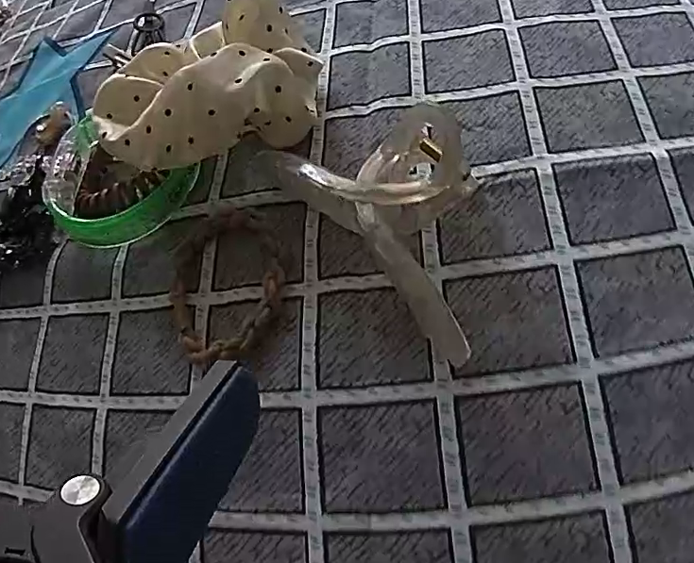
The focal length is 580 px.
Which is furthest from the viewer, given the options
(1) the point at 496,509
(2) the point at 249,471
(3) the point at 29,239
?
(3) the point at 29,239

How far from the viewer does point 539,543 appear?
5.69 inches

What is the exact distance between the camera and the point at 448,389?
6.80 inches

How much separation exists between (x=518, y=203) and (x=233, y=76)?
0.368 ft

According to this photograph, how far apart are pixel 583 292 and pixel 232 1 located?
6.88 inches

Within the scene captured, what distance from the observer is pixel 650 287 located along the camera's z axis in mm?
166

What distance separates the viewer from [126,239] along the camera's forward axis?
0.229m

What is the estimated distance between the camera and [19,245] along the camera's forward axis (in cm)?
25.2

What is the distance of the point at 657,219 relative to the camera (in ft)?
0.571

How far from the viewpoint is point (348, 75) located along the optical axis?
24.5 cm

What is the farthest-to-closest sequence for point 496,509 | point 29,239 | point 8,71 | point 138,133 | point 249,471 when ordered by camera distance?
1. point 8,71
2. point 29,239
3. point 138,133
4. point 249,471
5. point 496,509

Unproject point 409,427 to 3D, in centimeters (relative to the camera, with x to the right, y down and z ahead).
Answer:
(1.7, 4.4, 17.1)

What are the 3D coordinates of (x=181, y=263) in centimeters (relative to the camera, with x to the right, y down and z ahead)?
(-6.5, -0.5, 22.0)

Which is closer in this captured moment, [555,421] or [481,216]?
[555,421]

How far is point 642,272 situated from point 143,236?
0.624ft

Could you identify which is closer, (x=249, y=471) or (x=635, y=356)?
(x=635, y=356)

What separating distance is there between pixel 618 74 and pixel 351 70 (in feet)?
0.381

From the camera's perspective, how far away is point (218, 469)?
0.100 metres

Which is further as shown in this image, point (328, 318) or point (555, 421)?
point (328, 318)

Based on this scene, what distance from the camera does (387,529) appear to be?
16.0 cm

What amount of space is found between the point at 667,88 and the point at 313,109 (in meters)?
0.143

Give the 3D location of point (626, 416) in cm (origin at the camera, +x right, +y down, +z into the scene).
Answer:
(7.8, 4.1, 15.2)

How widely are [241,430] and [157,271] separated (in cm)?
13.4
